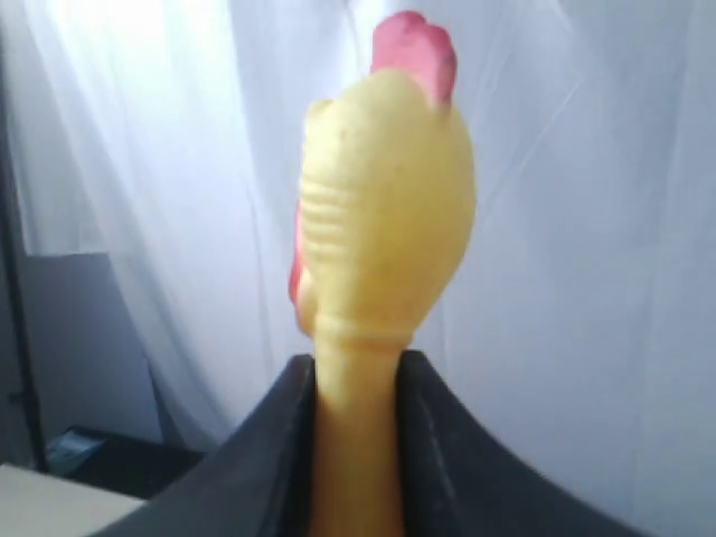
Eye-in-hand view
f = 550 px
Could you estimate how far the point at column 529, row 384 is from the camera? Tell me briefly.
Close to 29.4 inches.
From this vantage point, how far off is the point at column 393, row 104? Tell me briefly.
Roughly 3.8 inches from the viewpoint.
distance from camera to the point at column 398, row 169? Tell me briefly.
3.8 inches.
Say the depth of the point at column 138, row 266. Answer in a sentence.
The depth is 39.7 inches.
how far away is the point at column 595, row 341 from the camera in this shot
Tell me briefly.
Roughly 27.2 inches.
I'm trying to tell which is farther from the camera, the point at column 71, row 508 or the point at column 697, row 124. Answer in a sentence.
My answer is the point at column 71, row 508.
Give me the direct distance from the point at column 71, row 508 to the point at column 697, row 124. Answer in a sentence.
I get 41.3 inches.
